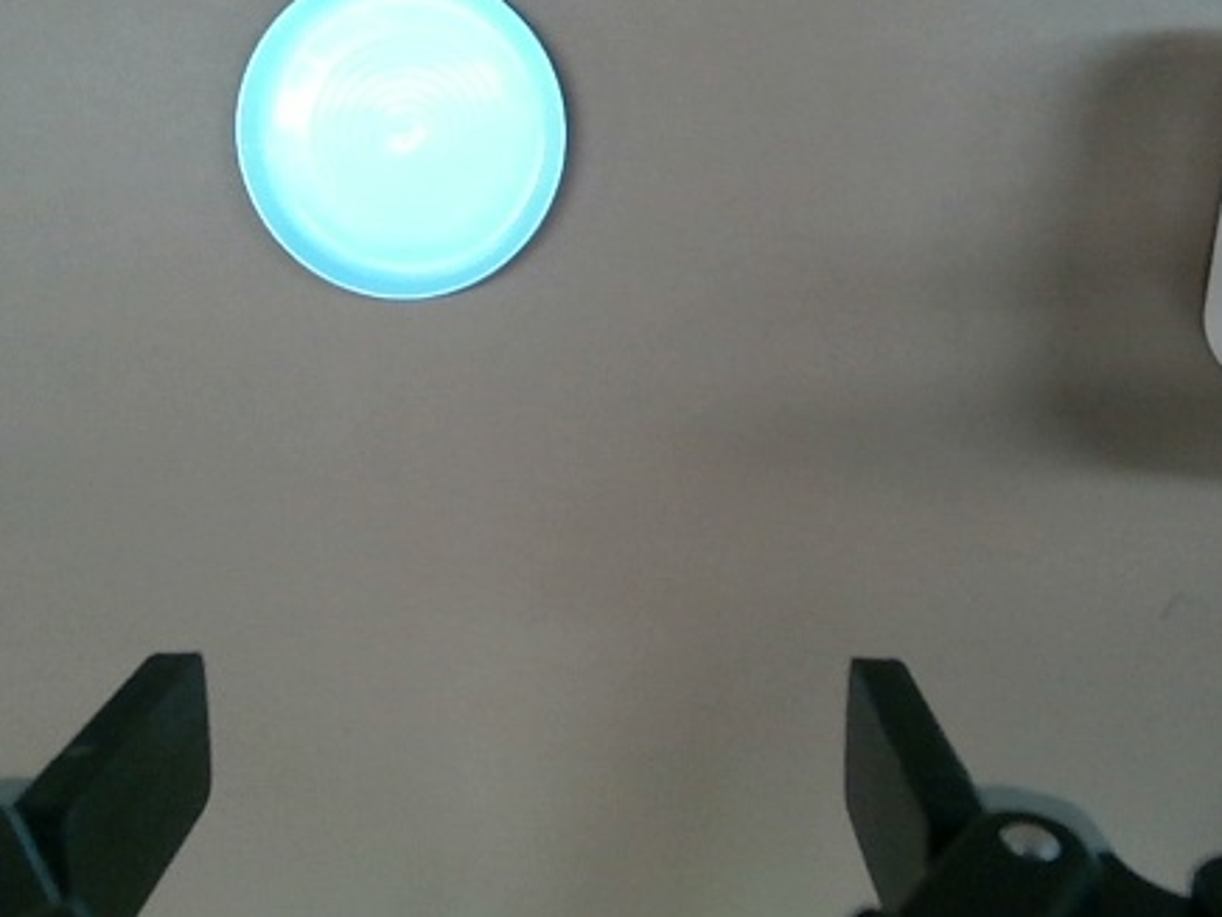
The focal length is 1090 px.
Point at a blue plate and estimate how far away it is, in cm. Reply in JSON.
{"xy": [402, 116], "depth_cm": 61.1}
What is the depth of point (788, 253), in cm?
62.5
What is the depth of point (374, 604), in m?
0.661
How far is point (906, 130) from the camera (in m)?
0.613
